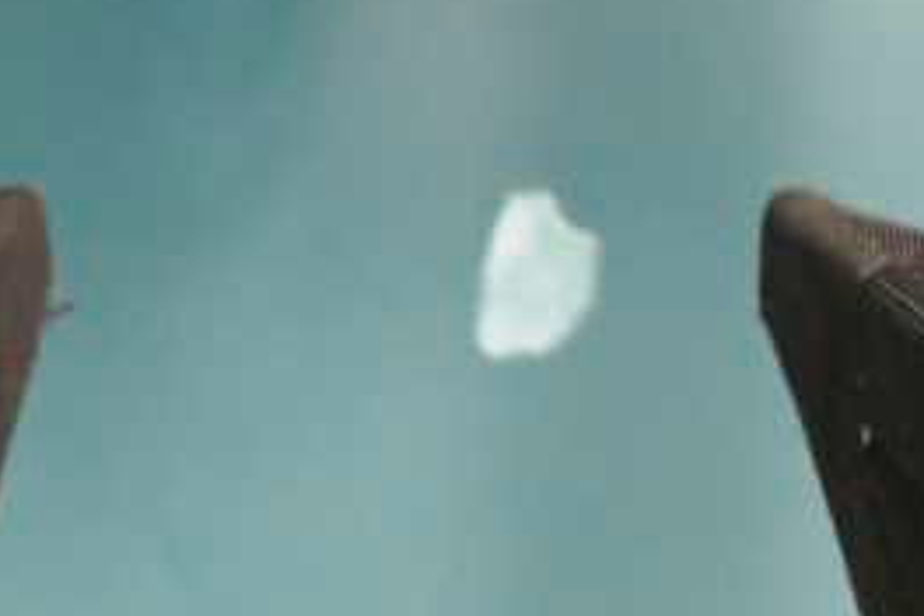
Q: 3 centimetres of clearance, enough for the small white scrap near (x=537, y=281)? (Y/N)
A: Y
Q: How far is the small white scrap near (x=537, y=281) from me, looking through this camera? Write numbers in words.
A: twenty-five centimetres
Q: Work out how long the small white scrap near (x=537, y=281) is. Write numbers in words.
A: two centimetres
